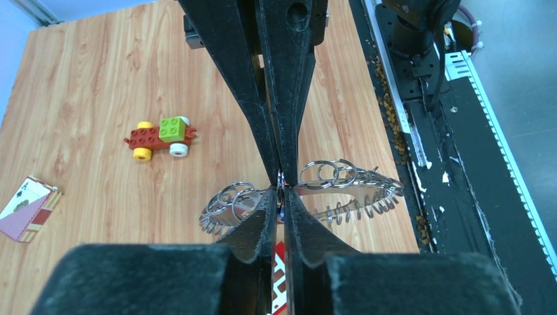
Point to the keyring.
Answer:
(348, 186)

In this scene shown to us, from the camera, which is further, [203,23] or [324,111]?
[324,111]

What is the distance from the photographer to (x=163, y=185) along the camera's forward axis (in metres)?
0.449

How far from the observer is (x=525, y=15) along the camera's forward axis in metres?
0.457

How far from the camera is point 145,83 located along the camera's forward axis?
1.746 feet

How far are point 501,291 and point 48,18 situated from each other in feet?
3.113

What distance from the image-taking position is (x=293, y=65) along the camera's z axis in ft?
0.367

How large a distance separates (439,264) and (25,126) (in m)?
0.728

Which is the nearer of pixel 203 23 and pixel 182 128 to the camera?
pixel 203 23

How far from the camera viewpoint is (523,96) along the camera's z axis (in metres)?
0.407

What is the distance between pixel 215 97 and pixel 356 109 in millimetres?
240

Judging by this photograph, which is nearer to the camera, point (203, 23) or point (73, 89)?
point (203, 23)

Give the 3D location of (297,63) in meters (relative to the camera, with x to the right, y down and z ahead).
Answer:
(0.005, -0.038, 0.111)

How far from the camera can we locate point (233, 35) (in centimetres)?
10.4

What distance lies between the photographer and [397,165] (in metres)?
0.413

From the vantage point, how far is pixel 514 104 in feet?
1.328

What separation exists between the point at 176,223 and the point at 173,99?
22.4 cm

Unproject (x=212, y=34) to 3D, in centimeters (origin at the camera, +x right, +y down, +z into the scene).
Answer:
(-2.6, -4.6, 10.3)
